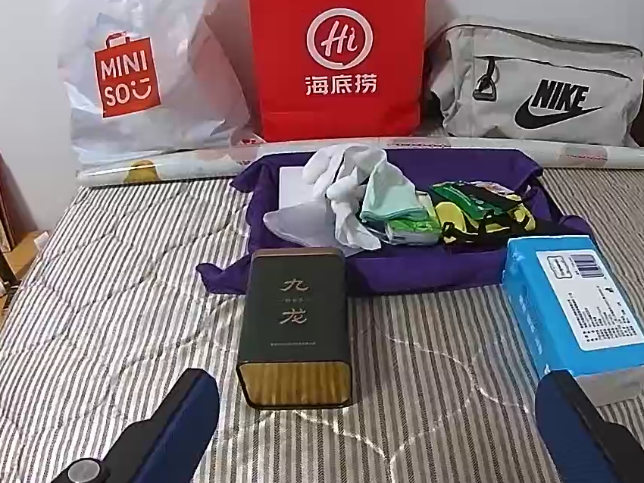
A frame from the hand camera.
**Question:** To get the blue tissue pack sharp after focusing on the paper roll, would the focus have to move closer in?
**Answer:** Yes.

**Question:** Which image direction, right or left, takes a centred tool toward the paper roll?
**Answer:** Right.

